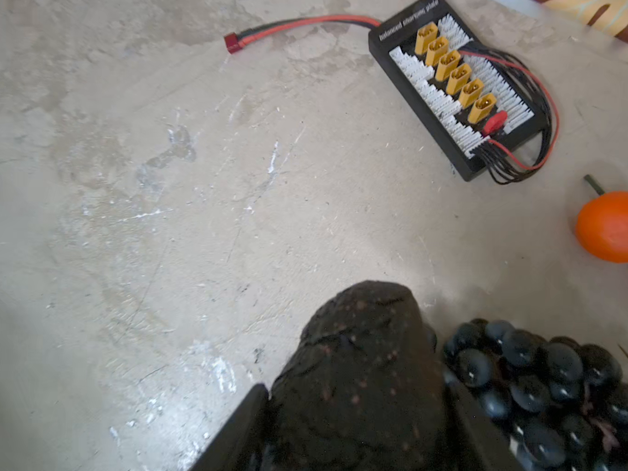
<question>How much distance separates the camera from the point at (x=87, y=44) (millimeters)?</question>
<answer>320 millimeters</answer>
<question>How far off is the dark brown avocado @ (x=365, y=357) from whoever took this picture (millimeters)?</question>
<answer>81 millimeters</answer>
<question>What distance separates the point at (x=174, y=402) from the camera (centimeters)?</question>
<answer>23.6 centimeters</answer>
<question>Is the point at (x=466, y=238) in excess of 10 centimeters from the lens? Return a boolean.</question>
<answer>true</answer>
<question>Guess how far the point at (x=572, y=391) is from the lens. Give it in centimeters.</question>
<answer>14.5 centimeters</answer>
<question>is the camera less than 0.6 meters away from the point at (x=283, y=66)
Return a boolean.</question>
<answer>true</answer>
